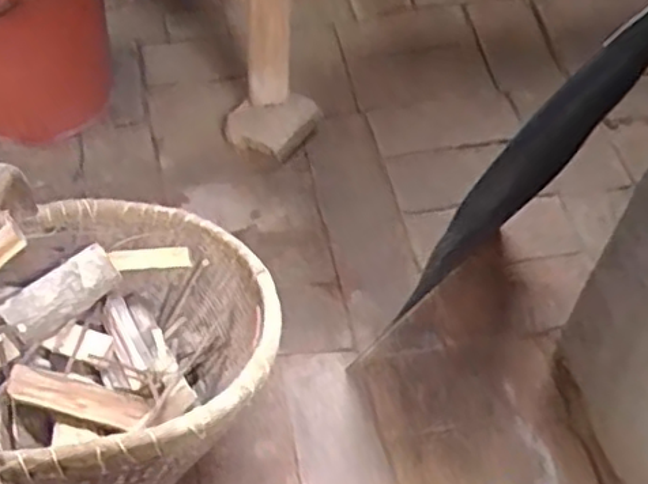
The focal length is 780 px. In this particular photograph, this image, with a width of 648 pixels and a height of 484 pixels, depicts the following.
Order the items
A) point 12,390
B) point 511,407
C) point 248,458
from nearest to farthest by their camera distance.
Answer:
point 12,390 → point 248,458 → point 511,407

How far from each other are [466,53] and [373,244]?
479 millimetres

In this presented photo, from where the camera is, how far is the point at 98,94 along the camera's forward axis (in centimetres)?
134.9

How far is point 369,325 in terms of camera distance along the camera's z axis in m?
1.051

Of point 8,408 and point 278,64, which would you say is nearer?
point 8,408

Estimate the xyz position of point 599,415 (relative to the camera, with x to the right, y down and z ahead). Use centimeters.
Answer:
(32.7, 20.9, 97.2)

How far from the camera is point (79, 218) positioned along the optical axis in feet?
2.989

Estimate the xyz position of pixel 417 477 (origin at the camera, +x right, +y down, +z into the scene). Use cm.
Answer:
(10.7, 27.5, 91.8)

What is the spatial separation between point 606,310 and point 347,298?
322 mm

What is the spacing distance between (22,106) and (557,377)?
0.957 m

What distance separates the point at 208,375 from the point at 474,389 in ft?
1.128

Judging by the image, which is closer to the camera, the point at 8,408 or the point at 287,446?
the point at 8,408

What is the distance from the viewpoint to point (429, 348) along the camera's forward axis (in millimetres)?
1045

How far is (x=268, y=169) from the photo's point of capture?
1231mm

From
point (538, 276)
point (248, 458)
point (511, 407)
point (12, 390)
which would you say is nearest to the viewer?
point (12, 390)

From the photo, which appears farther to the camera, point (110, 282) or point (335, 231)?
point (335, 231)

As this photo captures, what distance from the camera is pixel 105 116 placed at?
1.287 m

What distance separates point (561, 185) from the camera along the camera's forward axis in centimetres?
123.3

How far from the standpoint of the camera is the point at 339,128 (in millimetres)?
1320

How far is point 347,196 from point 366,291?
0.610 feet

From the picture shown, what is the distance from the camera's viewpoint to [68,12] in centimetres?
111.8

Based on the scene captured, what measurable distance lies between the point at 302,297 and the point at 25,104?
0.620 m

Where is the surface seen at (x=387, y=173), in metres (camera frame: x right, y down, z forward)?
(0.098, -0.108, 1.256)
